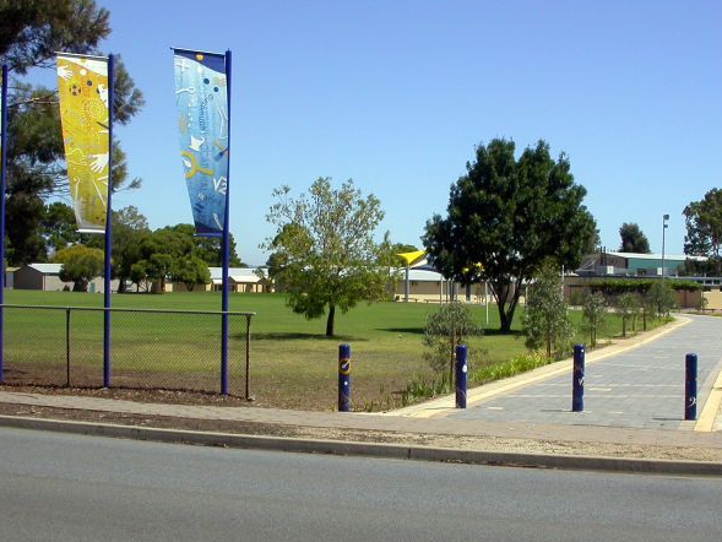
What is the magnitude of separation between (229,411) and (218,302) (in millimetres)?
60655

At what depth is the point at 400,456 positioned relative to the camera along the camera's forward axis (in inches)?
478

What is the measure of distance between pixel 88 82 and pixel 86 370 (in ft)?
23.5

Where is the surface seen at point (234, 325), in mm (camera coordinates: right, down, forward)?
(-6015, 2606, 48028)

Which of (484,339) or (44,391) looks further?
(484,339)

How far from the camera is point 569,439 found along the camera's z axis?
12.9 metres

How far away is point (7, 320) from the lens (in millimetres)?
44474

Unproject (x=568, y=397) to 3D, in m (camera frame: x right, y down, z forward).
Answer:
(3.77, 2.31, 18.12)

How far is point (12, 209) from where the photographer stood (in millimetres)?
22979

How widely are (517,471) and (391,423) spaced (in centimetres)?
334

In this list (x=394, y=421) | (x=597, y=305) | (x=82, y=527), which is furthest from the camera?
(x=597, y=305)

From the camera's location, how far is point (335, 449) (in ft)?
40.8

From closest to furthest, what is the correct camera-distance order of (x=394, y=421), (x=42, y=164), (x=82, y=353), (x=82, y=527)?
(x=82, y=527), (x=394, y=421), (x=42, y=164), (x=82, y=353)

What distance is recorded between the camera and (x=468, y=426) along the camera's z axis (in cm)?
1415

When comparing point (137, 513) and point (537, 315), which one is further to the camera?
point (537, 315)

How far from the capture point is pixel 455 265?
4886 cm

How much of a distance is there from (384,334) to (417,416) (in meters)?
29.5

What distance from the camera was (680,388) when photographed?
2071 cm

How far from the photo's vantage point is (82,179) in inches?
729

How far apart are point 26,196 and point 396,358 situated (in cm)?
1219

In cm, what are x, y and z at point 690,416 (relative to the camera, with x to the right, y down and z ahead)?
(509, 224, 1532)

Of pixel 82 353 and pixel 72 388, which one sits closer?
pixel 72 388

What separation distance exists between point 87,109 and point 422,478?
11.1 m
